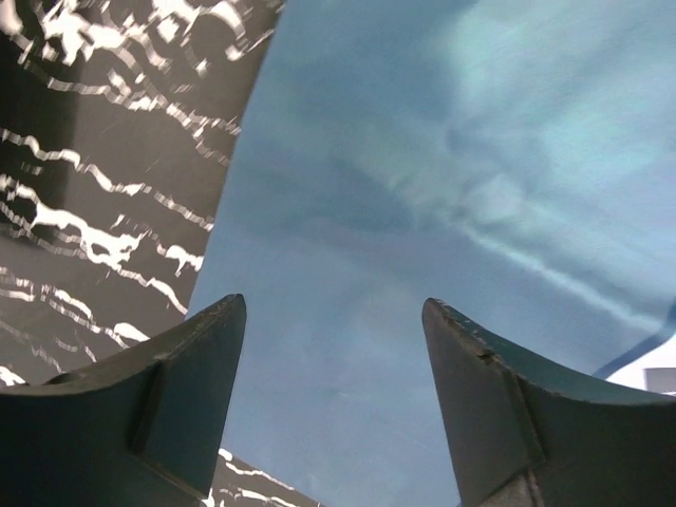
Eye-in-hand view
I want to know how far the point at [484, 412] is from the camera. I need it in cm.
9.4 cm

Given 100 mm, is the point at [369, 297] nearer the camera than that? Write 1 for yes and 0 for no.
0

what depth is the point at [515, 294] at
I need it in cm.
18.5 cm

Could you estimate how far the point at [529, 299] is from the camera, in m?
0.185 m

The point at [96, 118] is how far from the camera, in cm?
19.7 cm

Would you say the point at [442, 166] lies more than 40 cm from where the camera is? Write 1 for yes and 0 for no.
0

